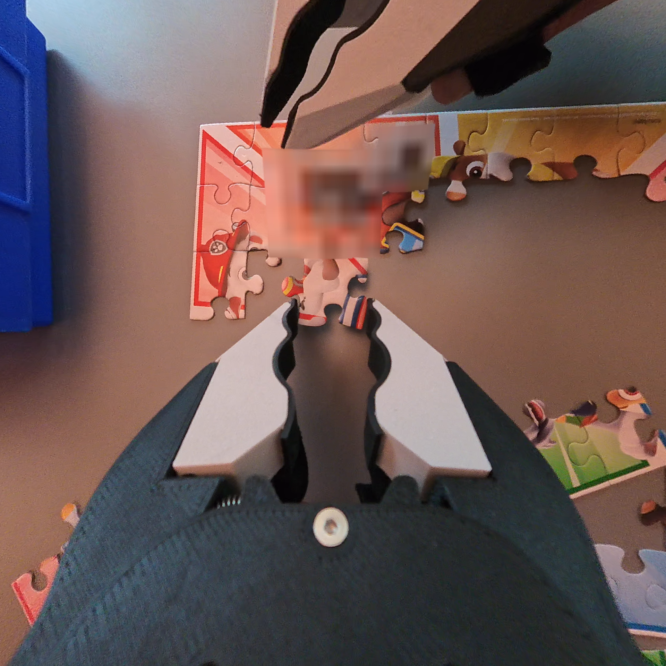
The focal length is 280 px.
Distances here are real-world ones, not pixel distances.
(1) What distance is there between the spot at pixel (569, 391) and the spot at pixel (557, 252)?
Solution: 7.2 cm
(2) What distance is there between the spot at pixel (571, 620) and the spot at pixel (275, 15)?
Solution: 17.4 cm
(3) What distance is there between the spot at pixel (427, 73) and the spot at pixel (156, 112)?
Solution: 17.1 cm
